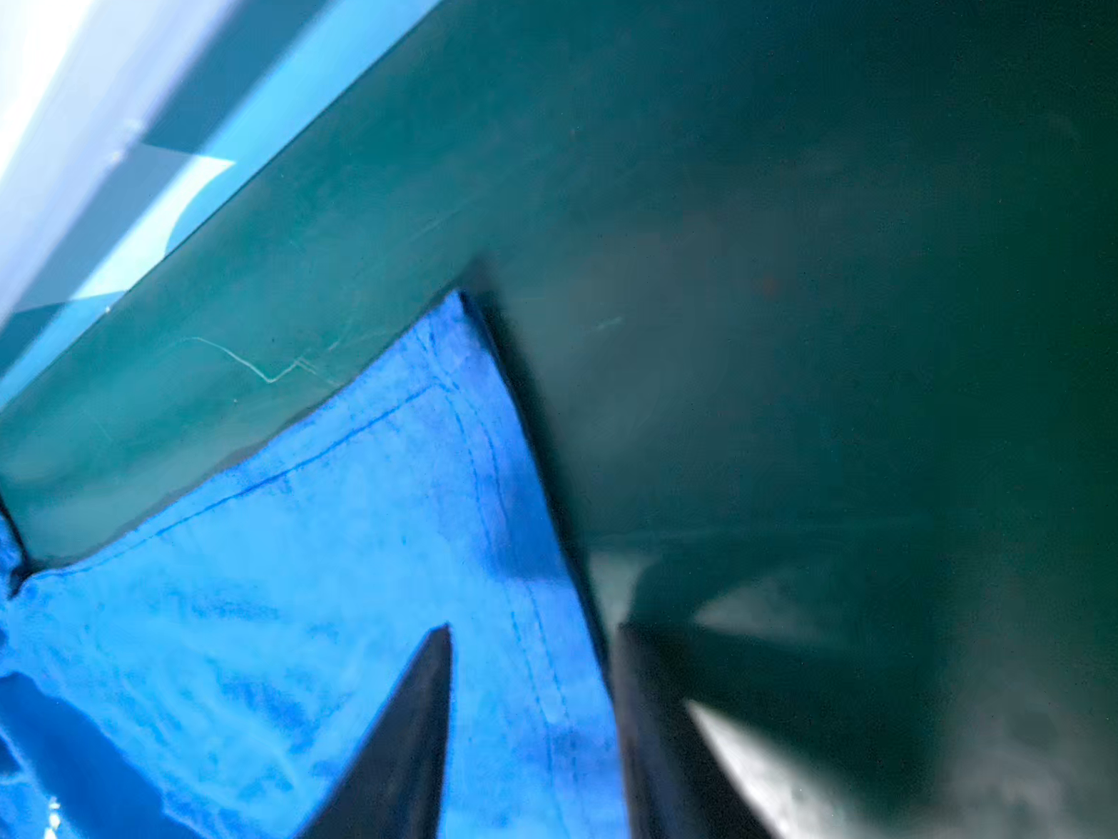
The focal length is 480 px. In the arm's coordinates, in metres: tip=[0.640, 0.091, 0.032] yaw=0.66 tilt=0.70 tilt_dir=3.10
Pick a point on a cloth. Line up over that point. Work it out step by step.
Cloth: at (173, 680)
Where the gripper would land: (545, 635)
Gap right in the image ≈ -0.177 m
Gap up in the image ≈ -0.066 m
Image right, in the arm's axes = (cos(yaw), sin(yaw)) = (cos(0.66), sin(0.66)) = (0.790, 0.613)
Image up, in the arm's axes = (-sin(yaw), cos(yaw)) = (-0.613, 0.790)
Move = gap right × image right + gap up × image up = -0.177 × (0.790, 0.613) + (-0.066) × (-0.613, 0.790) = (-0.099, -0.161) m
Goal = tip + move = (0.640, 0.091) + (-0.099, -0.161) = (0.541, -0.070) m
Length of the move = √((-0.099)² + (-0.161)²) = 0.189 m
Lined up before the move (within 0.02 m)? 0.189 ≥ 0.02, so no
